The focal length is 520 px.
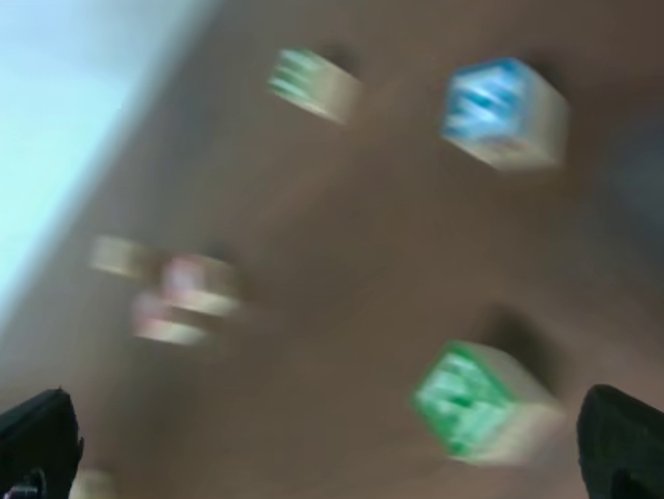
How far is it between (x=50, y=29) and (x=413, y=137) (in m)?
0.514

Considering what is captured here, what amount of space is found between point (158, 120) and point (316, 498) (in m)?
0.441

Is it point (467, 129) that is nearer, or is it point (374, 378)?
point (467, 129)

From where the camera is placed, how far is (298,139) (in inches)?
13.63

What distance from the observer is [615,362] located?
17.4cm

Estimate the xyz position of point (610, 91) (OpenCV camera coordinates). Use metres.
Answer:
(0.106, -0.060, 0.197)

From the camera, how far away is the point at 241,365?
33.1 centimetres

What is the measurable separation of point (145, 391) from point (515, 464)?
32.1 centimetres

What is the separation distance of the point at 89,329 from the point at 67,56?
32.5 cm

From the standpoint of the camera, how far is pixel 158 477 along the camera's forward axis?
0.373 meters

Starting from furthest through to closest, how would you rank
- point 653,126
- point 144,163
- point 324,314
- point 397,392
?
point 144,163 → point 324,314 → point 397,392 → point 653,126

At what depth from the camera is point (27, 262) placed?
0.851m

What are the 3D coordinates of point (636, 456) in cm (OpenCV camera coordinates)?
(4.7, 3.2, 8.0)

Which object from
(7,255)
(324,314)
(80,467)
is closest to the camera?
(324,314)

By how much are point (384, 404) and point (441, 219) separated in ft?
0.294

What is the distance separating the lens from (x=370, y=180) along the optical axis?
0.931 feet

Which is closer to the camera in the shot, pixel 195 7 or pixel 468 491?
pixel 468 491

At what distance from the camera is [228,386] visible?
1.103ft

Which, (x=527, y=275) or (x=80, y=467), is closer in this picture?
(x=527, y=275)

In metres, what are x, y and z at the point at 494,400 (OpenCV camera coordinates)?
(0.053, 0.049, 0.170)

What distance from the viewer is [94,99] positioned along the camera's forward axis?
25.66 inches

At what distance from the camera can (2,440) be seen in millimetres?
74

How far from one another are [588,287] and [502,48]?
120 millimetres
